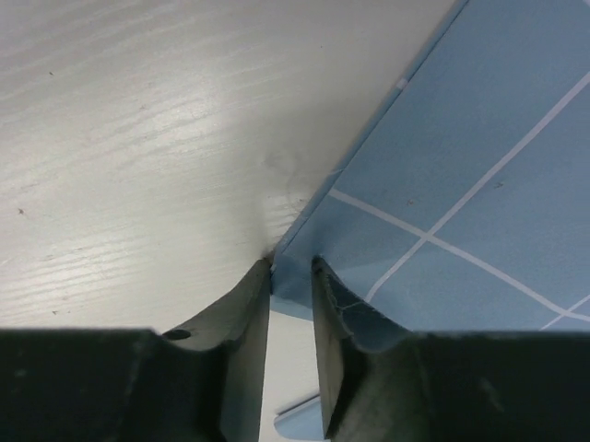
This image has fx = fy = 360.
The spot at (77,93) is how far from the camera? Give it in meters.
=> 0.105
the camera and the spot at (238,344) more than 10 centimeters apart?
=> no
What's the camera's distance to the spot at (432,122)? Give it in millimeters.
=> 115
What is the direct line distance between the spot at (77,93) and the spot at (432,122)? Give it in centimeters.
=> 10.9
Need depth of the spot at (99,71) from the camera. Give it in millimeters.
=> 102
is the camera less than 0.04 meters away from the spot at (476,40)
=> no
